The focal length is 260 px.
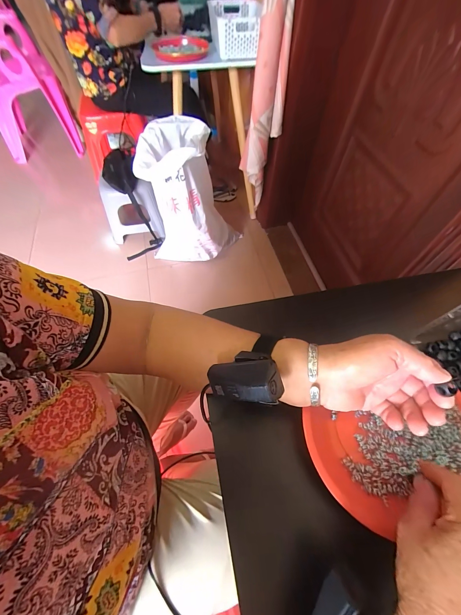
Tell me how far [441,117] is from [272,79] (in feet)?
2.002

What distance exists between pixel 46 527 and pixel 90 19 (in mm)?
1452

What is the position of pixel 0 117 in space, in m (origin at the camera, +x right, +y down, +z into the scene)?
(-1.389, -1.145, 1.552)

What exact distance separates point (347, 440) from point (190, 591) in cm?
28.9

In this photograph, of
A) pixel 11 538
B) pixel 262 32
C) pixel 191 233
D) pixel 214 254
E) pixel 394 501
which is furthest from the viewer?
pixel 214 254

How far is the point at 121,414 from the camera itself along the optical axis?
33.6 centimetres

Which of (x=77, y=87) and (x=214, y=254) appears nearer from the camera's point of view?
(x=214, y=254)

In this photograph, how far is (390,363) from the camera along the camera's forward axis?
22.0cm

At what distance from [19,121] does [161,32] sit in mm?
1319

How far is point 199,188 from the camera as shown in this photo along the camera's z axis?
109.3cm

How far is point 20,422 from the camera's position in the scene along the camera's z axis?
0.644 feet

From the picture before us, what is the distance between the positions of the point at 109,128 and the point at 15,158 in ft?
3.118

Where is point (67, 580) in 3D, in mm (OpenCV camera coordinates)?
(-114, 190, 179)

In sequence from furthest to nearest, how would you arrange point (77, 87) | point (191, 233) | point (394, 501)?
point (77, 87), point (191, 233), point (394, 501)

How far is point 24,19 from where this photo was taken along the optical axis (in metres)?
1.444

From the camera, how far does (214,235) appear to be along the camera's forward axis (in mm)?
1301

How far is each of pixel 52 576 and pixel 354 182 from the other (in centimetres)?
121.5

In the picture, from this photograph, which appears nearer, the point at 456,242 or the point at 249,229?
the point at 456,242

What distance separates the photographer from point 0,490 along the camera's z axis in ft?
0.574

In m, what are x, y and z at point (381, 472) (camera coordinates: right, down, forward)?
(0.163, 0.179, 0.277)

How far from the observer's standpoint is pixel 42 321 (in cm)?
21.4

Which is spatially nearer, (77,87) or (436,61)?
(436,61)

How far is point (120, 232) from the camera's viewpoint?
1.390 meters
